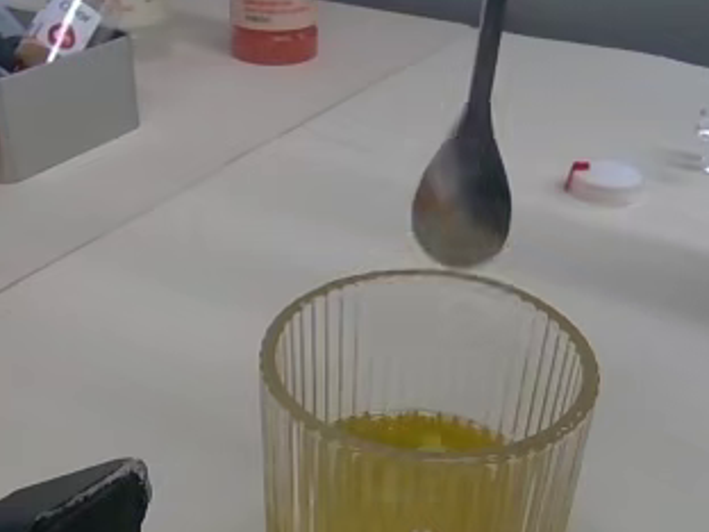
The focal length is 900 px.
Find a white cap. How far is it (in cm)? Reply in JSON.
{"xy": [607, 178], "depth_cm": 46.7}
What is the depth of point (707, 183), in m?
0.487
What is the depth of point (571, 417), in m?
0.168
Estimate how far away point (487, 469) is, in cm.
16.0
